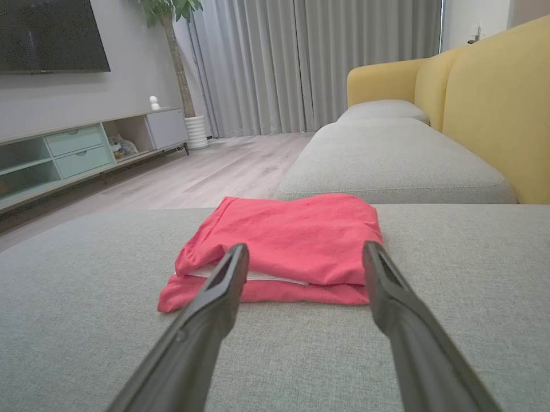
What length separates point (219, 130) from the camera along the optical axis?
423.6 cm

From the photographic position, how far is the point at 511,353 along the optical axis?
0.545 ft

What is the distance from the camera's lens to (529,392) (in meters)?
0.14

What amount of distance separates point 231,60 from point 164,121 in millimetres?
1478

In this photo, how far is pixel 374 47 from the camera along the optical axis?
10.552 feet

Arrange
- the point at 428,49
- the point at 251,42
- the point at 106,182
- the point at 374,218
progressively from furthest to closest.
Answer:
1. the point at 251,42
2. the point at 428,49
3. the point at 106,182
4. the point at 374,218

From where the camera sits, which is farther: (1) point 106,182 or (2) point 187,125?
(2) point 187,125

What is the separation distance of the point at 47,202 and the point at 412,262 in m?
2.63

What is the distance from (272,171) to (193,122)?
172.1 centimetres

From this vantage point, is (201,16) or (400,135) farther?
(201,16)

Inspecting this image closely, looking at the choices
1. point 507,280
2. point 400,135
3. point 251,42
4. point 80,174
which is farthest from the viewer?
point 251,42

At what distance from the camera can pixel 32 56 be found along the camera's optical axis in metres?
2.07

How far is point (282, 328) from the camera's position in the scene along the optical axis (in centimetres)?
22.2

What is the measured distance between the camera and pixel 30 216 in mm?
1939

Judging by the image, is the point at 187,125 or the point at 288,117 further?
the point at 288,117

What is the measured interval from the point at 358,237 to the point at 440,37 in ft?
12.09

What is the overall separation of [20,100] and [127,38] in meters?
1.30

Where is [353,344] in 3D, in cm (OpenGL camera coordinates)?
(5.8, -10.2, -19.6)

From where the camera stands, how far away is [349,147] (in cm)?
86.5

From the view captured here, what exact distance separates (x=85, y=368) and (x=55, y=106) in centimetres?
269.0

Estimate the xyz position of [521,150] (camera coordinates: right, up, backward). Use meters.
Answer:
(0.555, 0.128, -0.588)

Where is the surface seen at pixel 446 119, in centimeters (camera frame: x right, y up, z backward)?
(84.5, 43.2, -135.1)

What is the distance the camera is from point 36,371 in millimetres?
227
